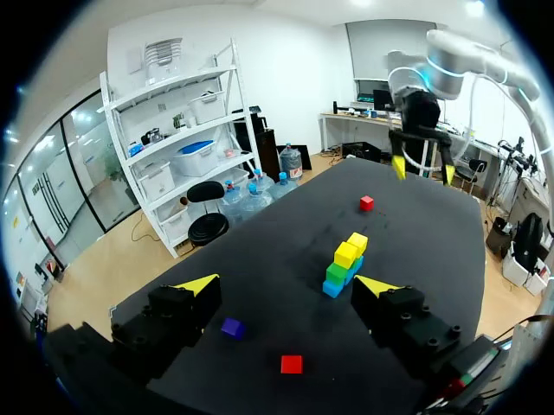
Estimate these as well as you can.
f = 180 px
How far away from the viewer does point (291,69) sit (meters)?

approx. 1.918 m

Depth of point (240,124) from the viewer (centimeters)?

approx. 178.2 cm

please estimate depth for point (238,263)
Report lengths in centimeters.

approx. 41.2 cm

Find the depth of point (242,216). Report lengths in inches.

approx. 54.7 in

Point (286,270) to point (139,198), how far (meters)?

approx. 1.313 m

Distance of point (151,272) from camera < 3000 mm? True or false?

true

